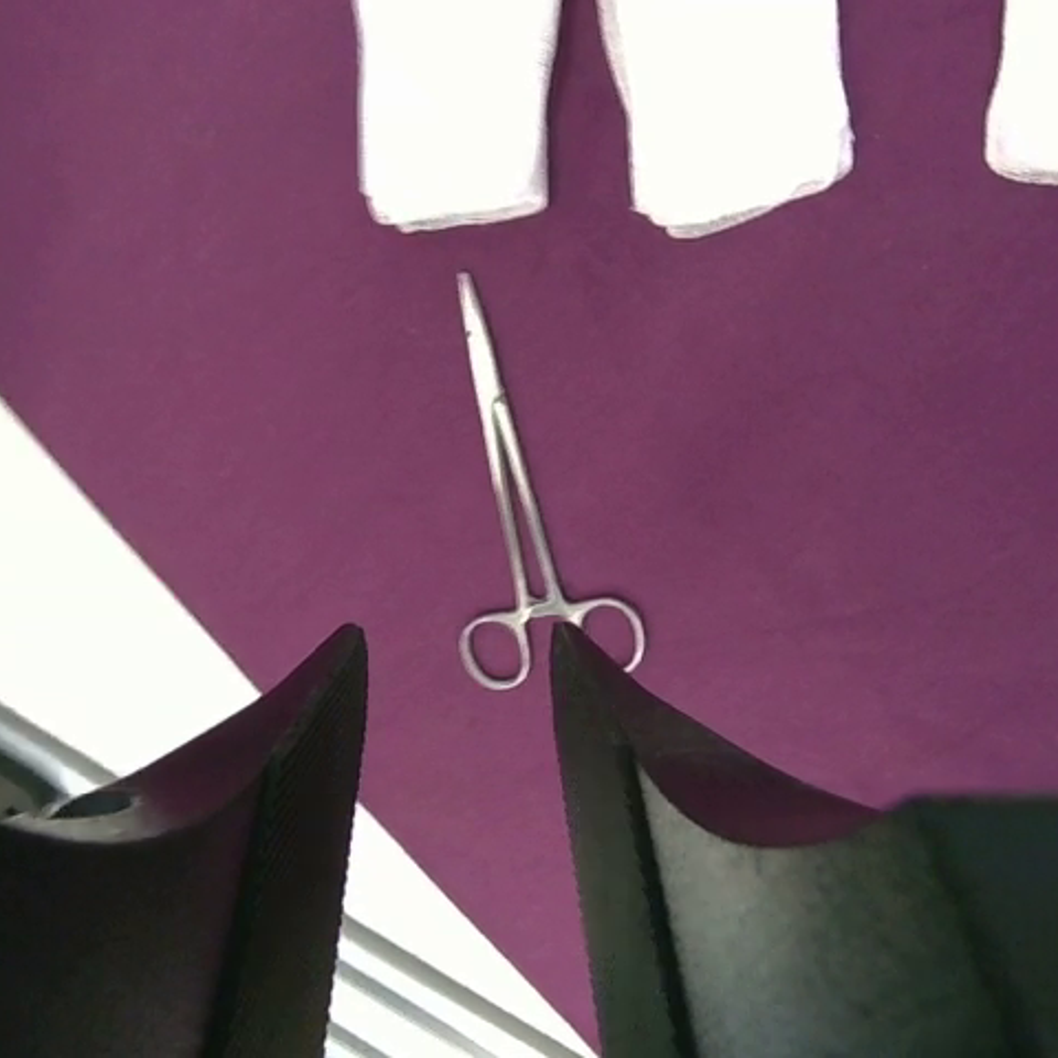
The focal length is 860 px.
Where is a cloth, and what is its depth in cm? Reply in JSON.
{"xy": [730, 82], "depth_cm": 20.2}
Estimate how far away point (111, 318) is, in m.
0.28
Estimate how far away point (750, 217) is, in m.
0.22
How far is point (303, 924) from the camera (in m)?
0.08
